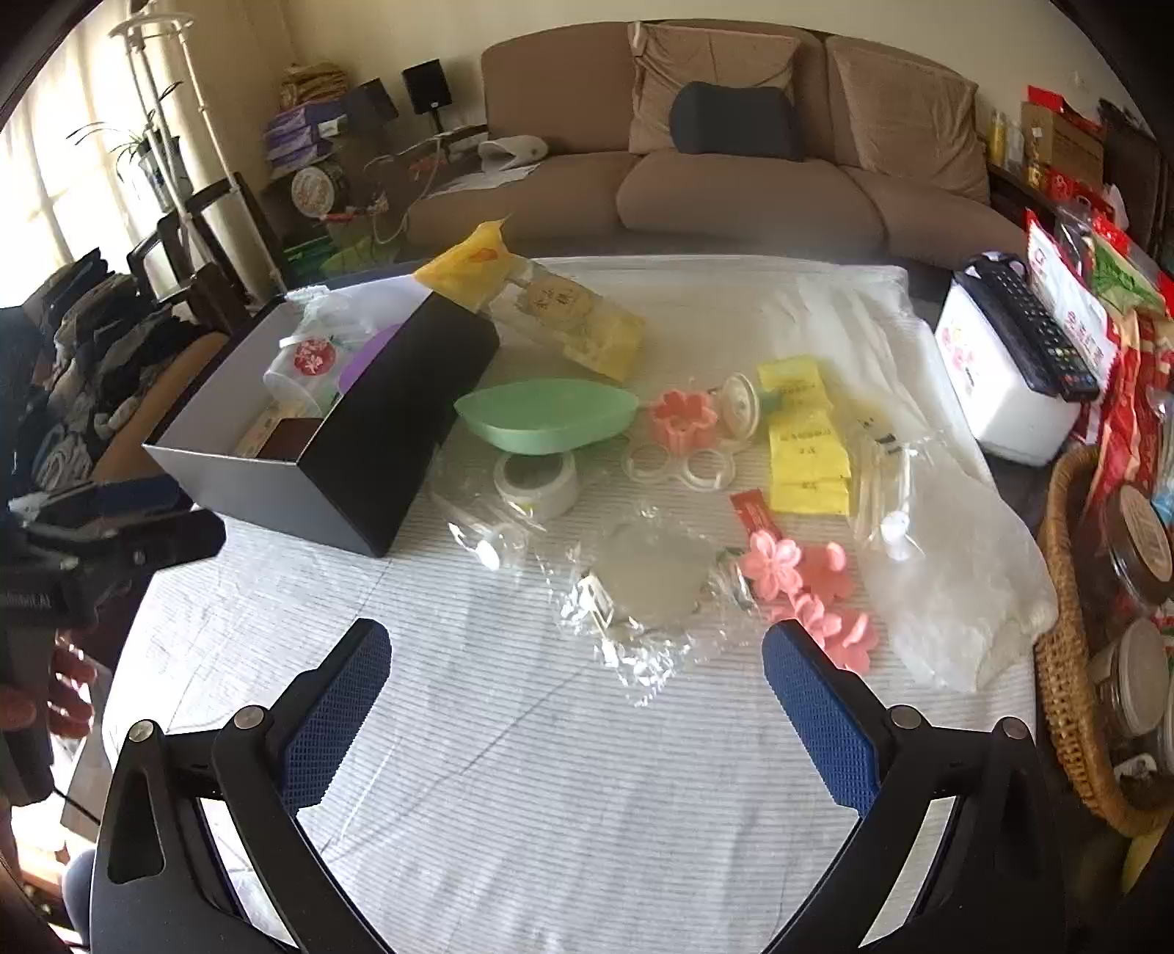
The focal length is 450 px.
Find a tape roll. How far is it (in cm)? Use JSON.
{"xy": [536, 478], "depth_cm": 31.7}
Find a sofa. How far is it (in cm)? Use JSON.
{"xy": [734, 169], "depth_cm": 84.4}
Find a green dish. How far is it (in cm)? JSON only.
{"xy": [547, 415], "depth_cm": 30.4}
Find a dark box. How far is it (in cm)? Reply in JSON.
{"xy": [382, 448], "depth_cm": 30.8}
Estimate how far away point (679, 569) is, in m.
0.280
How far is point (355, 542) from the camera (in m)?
0.312
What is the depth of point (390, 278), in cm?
43.3
